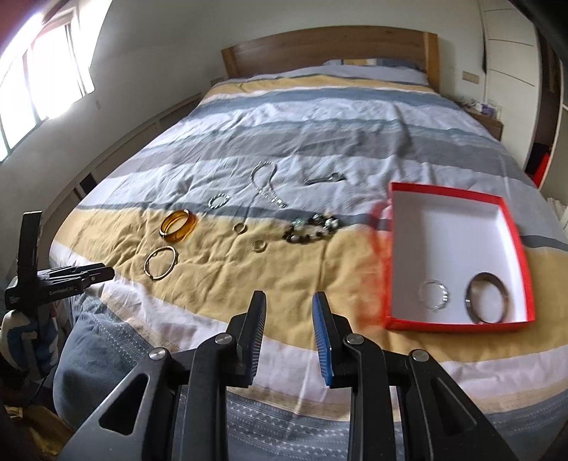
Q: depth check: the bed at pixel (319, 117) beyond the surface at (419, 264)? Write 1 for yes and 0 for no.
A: 1
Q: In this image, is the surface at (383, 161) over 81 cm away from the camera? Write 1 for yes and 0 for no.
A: 0
